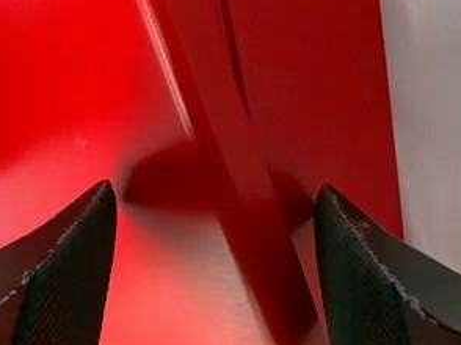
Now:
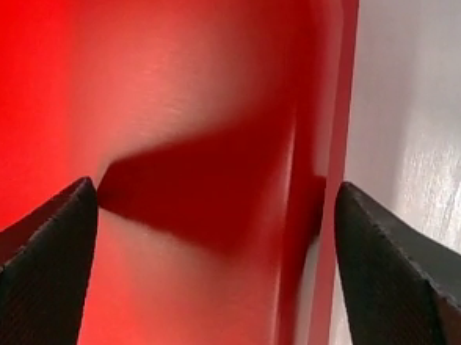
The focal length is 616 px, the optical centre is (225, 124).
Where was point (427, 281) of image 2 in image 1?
on the gripper
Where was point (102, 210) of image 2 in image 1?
moved
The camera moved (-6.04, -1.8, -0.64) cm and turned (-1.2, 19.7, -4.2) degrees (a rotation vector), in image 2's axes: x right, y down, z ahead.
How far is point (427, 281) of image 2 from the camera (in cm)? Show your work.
Match in image 1: it moves with the camera, so can't triangulate
Depth ≈ 8.8 cm
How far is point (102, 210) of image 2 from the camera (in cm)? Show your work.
Match in image 1: it moved, so can't triangulate
Depth ≈ 15.7 cm
